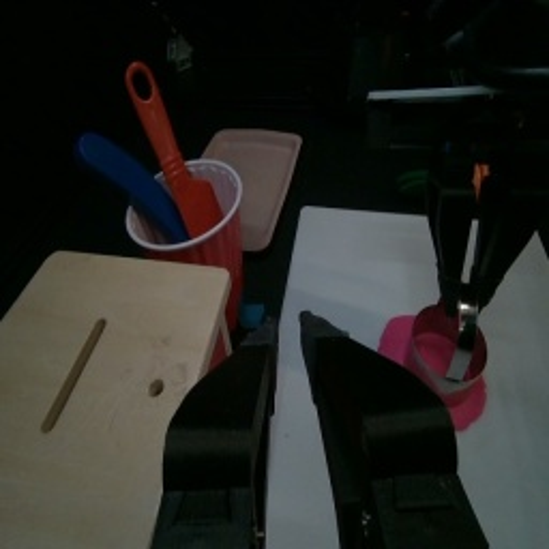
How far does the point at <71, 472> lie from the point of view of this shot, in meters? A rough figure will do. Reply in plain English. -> Relative to the camera, the point at <71, 472> sits at a depth of 0.16m.
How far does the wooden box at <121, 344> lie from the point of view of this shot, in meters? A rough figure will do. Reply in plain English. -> Relative to the camera, the wooden box at <121, 344> sits at a depth of 0.20m.
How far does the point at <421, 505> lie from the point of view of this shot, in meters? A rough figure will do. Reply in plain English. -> Relative to the camera, the point at <421, 505> sits at a depth of 0.07m.
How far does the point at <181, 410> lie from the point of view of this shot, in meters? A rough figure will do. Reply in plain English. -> Relative to the camera, the point at <181, 410> sits at a depth of 0.08m.
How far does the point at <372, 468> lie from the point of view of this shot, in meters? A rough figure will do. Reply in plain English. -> Relative to the camera, the point at <372, 468> sits at a depth of 0.07m.
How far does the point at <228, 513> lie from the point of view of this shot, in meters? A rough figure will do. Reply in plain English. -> Relative to the camera, the point at <228, 513> sits at a depth of 0.07m.
